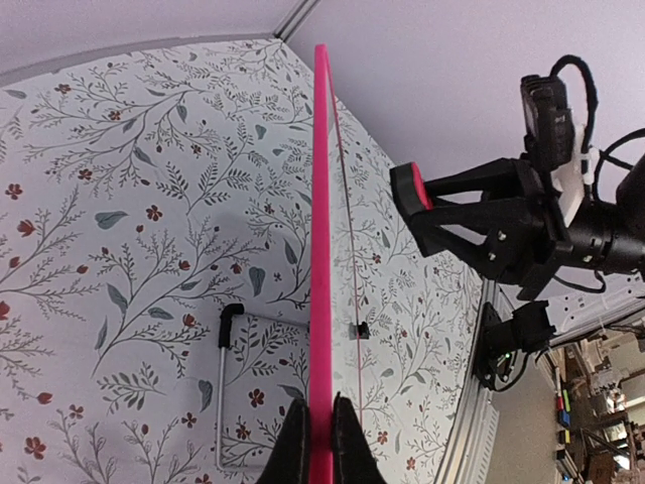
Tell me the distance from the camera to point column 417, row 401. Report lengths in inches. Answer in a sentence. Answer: The photo places point column 417, row 401 at a depth of 16.2 inches.
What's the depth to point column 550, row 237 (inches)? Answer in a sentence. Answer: In this image, the depth of point column 550, row 237 is roughly 7.2 inches.
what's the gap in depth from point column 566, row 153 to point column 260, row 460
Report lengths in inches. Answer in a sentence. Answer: The front-to-back separation from point column 566, row 153 back to point column 260, row 460 is 3.9 inches.
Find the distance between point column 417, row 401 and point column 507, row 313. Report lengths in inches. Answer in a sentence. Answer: The distance separating point column 417, row 401 and point column 507, row 313 is roughly 18.0 inches.
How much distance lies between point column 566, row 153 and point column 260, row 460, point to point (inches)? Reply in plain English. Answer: Straight-line distance, point column 566, row 153 to point column 260, row 460: 13.0 inches.
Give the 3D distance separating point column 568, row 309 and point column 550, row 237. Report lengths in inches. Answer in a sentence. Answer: Taking depth into account, point column 568, row 309 and point column 550, row 237 are 15.8 inches apart.
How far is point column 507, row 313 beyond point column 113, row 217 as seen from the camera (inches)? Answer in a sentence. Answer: In this image, point column 507, row 313 is behind point column 113, row 217 by roughly 17.9 inches.
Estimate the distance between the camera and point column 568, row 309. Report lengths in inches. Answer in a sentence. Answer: The estimated depth of point column 568, row 309 from the camera is 18.0 inches.
